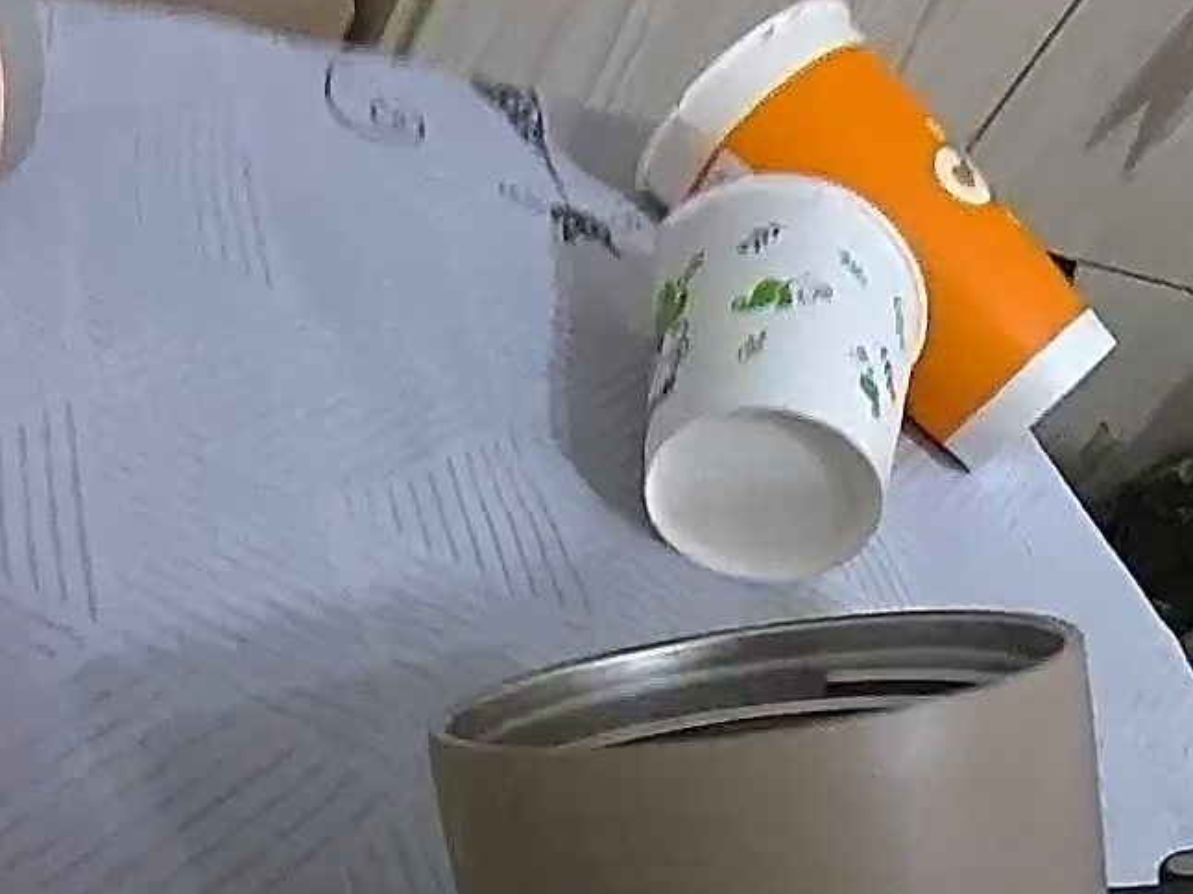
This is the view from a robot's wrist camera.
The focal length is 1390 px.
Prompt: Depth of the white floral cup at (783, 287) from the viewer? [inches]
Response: It's roughly 11.9 in from the lens.

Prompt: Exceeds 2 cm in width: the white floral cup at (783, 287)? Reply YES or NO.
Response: YES

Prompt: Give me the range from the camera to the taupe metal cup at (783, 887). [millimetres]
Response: Depth: 113 mm.

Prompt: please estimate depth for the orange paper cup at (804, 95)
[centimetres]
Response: The depth is 36.9 cm.

